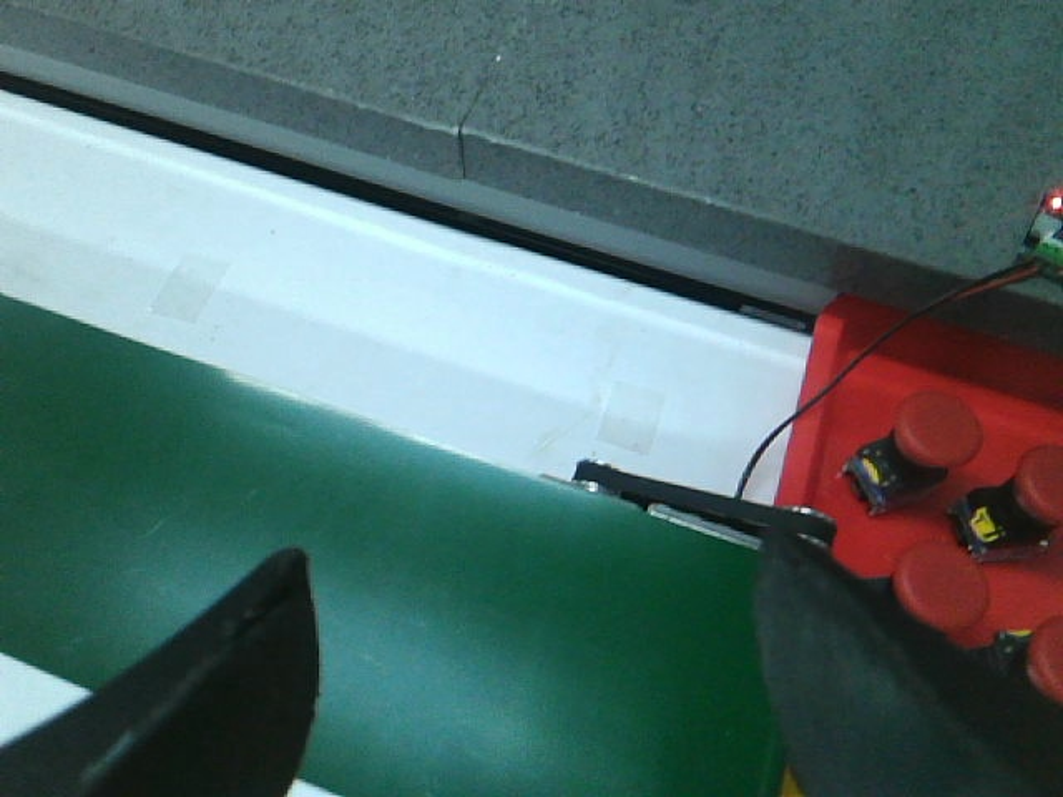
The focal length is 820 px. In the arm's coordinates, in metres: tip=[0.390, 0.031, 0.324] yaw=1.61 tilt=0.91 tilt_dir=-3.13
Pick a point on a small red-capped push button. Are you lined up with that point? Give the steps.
Small red-capped push button: pixel (939, 581)
Going straight down, the gripper lands at: (532, 783)
Error right in the picture ≈ 0.172 m
Error up in the picture ≈ 0.072 m
Picture right, in the arm's axes = (cos(yaw), sin(yaw)) = (cos(1.61), sin(1.61)) = (-0.039, 0.999)
Picture up, in the arm's axes = (-sin(yaw), cos(yaw)) = (-0.999, -0.039)
Move = error right · picture right + error up · picture up = 0.172 · (-0.039, 0.999) + 0.072 · (-0.999, -0.039) = (-0.079, 0.169) m
Goal = tip + move = (0.390, 0.031) + (-0.079, 0.169) = (0.311, 0.200) m
Length of the move = √((-0.079)² + 0.169²) = 0.187 m
Lined up (within 0.02 m)? 0.187 ≥ 0.02, so no
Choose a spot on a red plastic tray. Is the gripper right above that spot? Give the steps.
Red plastic tray: pixel (1009, 382)
Going straight down, the gripper lands at: (532, 783)
Error right in the picture ≈ 0.268 m
Error up in the picture ≈ 0.200 m
Picture right, in the arm's axes = (cos(yaw), sin(yaw)) = (cos(1.61), sin(1.61)) = (-0.039, 0.999)
Picture up, in the arm's axes = (-sin(yaw), cos(yaw)) = (-0.999, -0.039)
Move = error right · picture right + error up · picture up = 0.268 · (-0.039, 0.999) + 0.200 · (-0.999, -0.039) = (-0.210, 0.260) m
Goal = tip + move = (0.390, 0.031) + (-0.210, 0.260) = (0.180, 0.291) m
Length of the move = √((-0.210)² + 0.260²) = 0.334 m
Lined up (within 0.02 m)? 0.334 ≥ 0.02, so no
